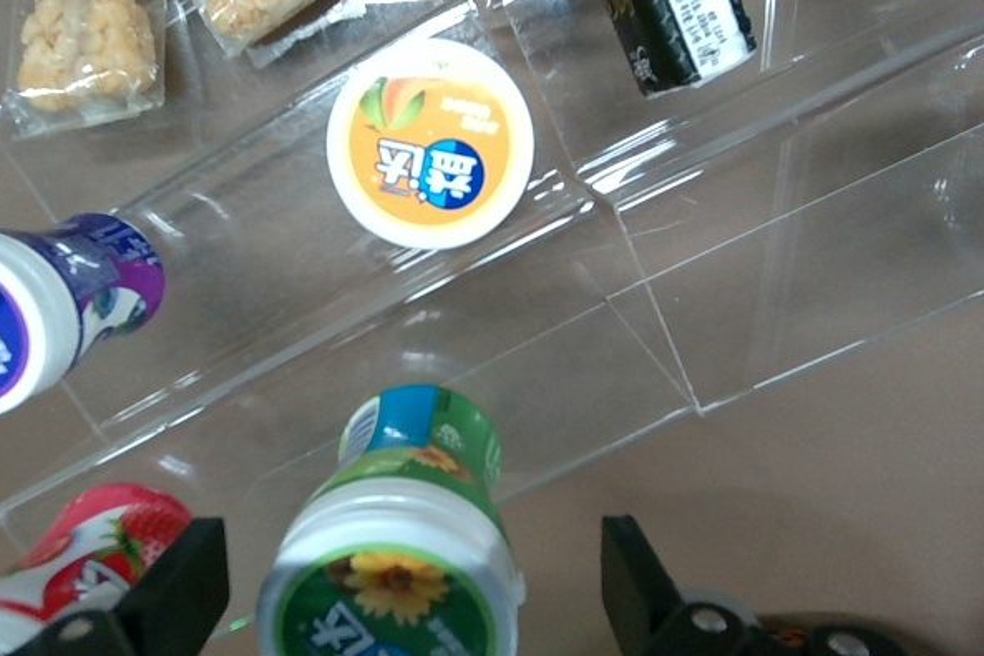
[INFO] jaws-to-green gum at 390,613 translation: 0.004m left, 0.006m down, 0.028m back
